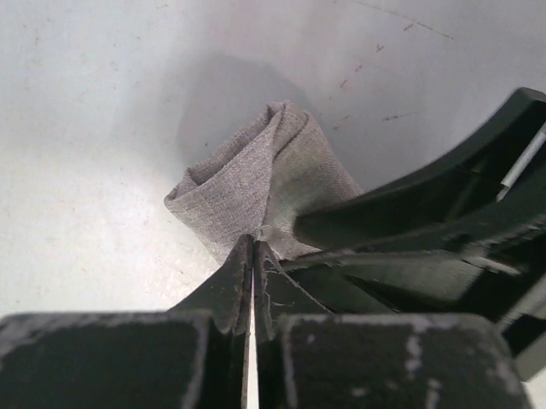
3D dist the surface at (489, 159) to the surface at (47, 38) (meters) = 0.200
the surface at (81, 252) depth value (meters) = 0.188
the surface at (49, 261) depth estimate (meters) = 0.185
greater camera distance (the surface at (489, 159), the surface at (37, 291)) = surface at (37, 291)
